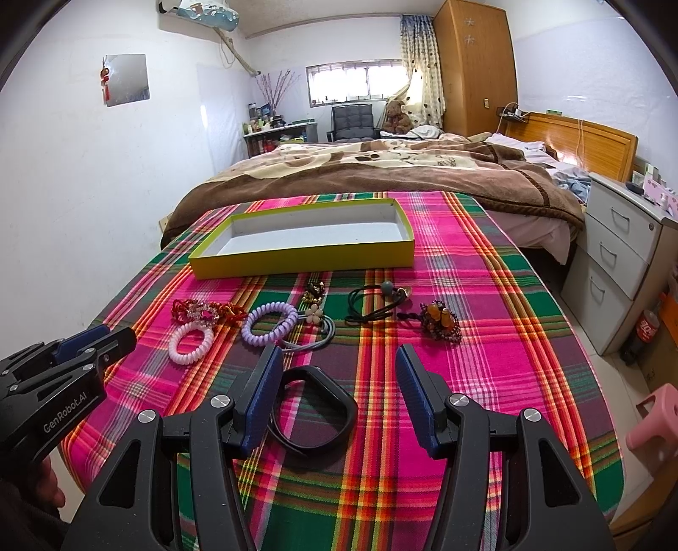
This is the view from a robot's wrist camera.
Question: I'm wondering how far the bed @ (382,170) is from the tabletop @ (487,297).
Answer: roughly 81.6 cm

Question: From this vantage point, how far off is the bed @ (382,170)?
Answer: roughly 91.3 cm

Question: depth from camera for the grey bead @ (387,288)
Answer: roughly 24.8 cm

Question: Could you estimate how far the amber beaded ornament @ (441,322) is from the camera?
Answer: roughly 19.7 cm

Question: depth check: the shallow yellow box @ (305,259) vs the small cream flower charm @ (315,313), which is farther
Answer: the shallow yellow box

